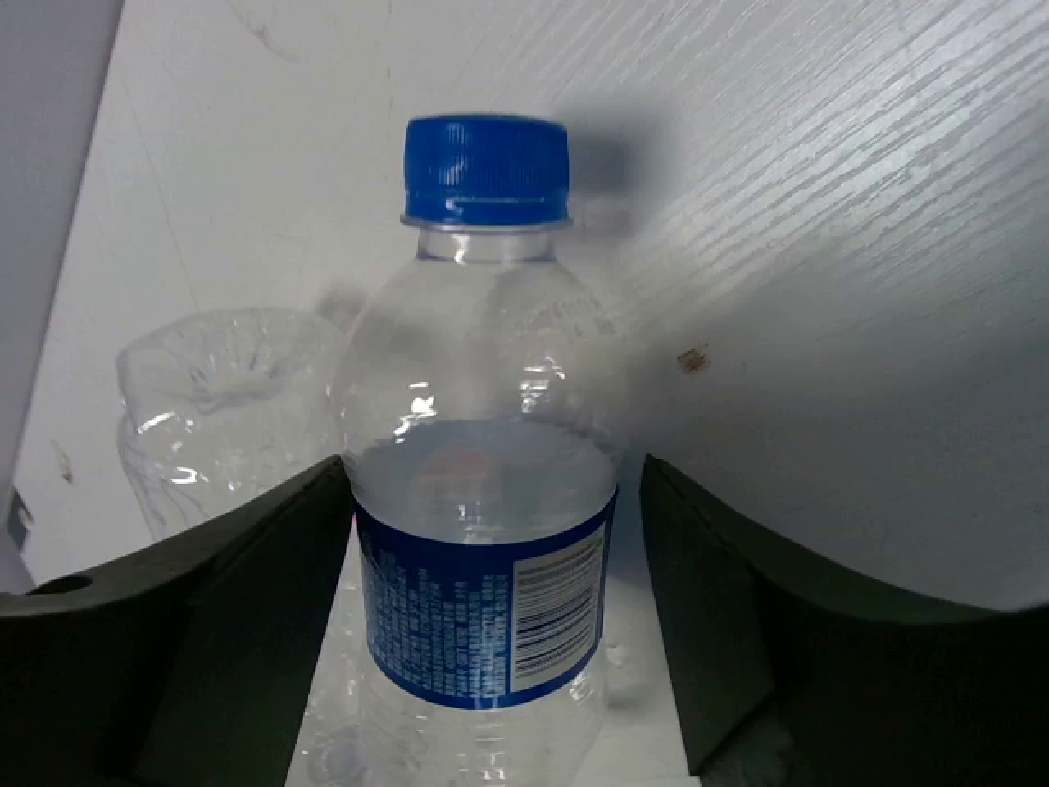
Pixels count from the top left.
Whats the length of the blue cap at <476, 168>
Round it.
3 centimeters
In three-dimensional space, how far apart are the blue cap at <476, 168> and the bottle at <479, 384>? Round it.
3 centimeters
Quick one: depth of the bottle at <479, 384>?
(a) 11 centimeters (b) 5 centimeters
a
